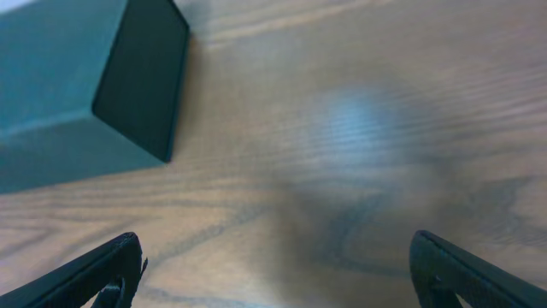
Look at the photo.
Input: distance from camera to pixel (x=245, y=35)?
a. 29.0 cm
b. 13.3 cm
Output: a
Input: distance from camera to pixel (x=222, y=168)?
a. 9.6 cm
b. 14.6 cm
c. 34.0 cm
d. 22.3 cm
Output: d
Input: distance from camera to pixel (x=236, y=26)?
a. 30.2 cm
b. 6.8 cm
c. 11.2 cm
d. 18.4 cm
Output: a
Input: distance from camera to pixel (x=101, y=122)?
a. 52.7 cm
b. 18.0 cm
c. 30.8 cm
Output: b
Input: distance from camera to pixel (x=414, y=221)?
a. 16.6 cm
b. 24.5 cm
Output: a
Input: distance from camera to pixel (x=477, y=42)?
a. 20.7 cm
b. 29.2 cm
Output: a
